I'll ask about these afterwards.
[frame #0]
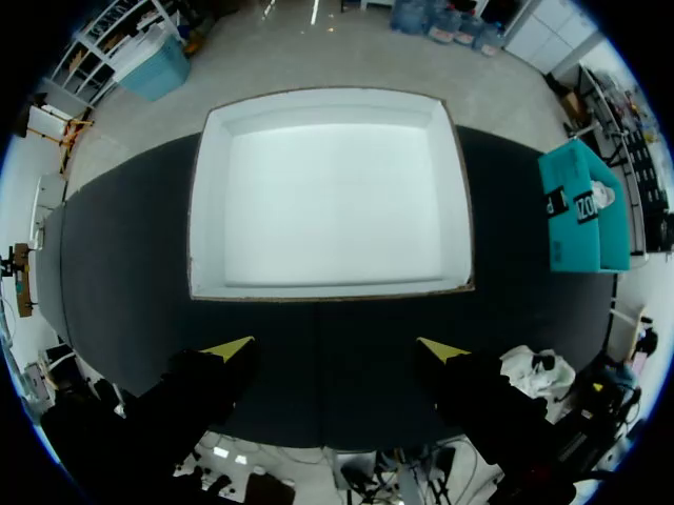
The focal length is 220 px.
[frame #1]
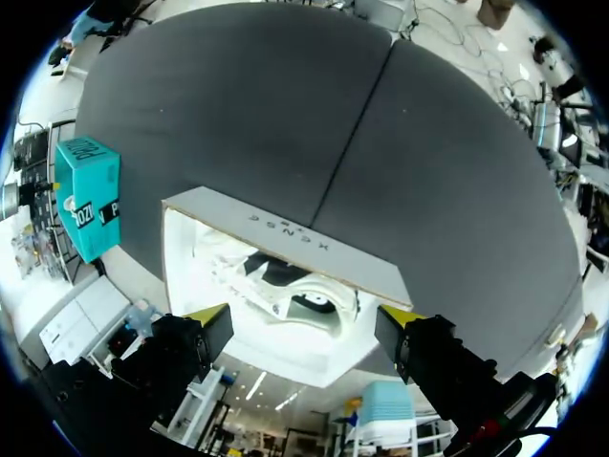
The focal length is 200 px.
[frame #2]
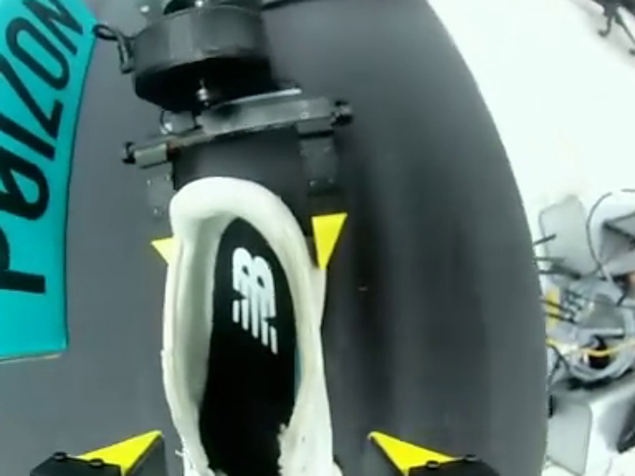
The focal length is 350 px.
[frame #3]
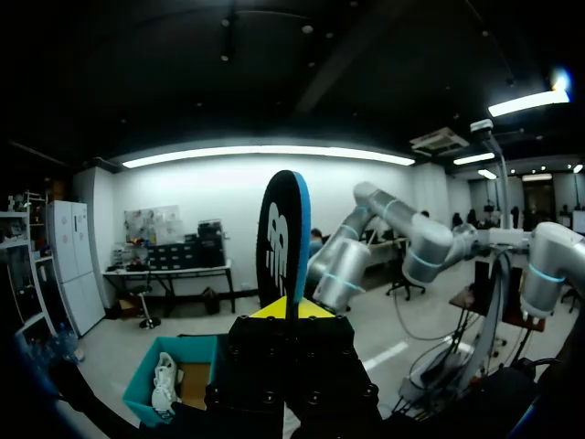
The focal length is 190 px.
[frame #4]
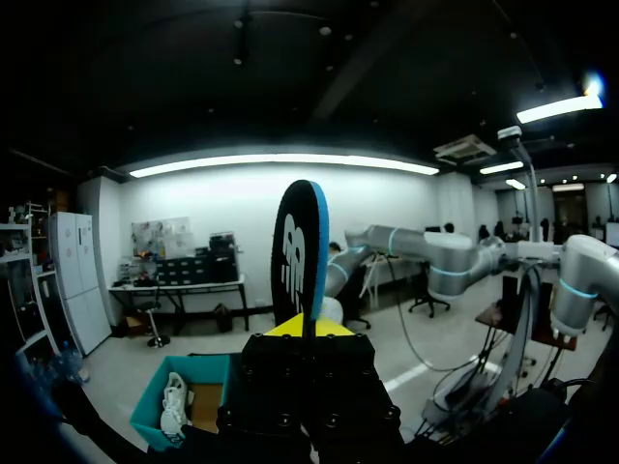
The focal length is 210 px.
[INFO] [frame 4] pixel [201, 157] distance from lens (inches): 97
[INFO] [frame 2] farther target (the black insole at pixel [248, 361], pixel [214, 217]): black insole at pixel [248, 361]
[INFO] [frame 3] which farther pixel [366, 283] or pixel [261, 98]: pixel [366, 283]
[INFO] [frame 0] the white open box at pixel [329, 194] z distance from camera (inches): 14
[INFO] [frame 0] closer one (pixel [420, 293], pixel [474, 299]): pixel [420, 293]
